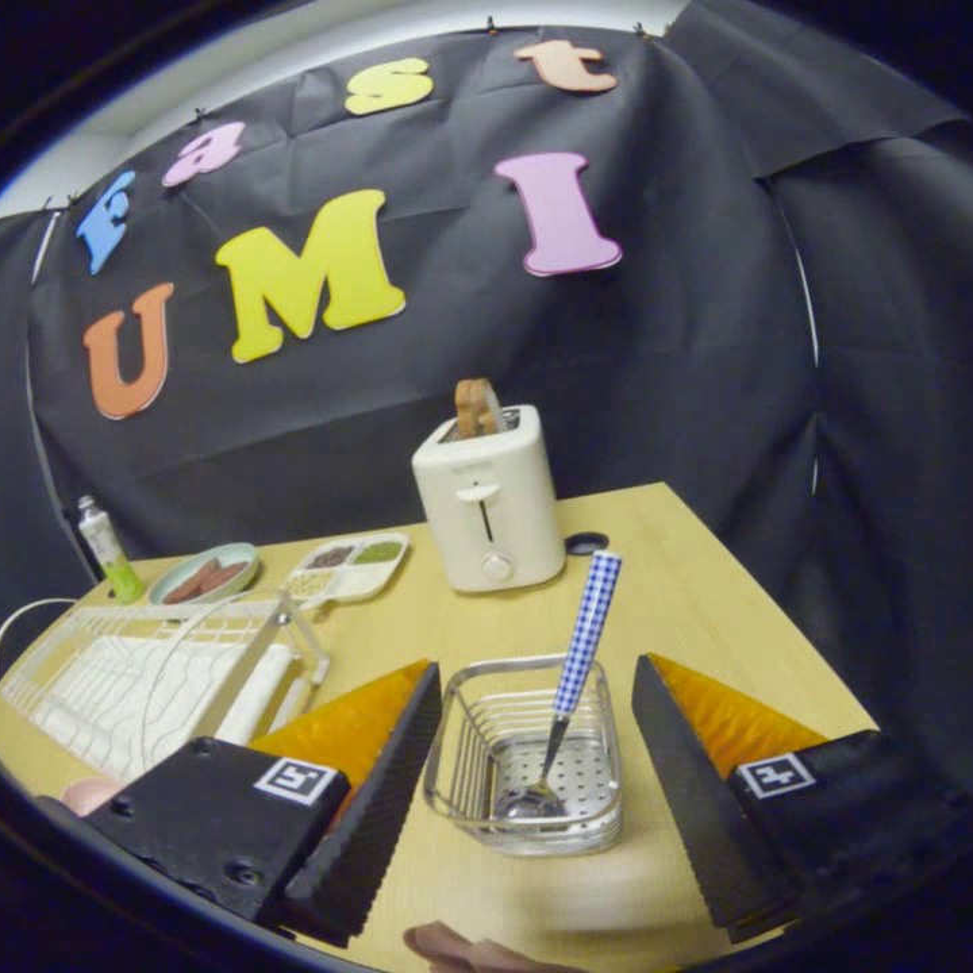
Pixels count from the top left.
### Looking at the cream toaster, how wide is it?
121 mm

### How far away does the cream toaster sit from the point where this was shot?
372 mm

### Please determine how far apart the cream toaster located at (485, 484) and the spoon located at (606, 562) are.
222 mm

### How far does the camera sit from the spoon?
166 mm

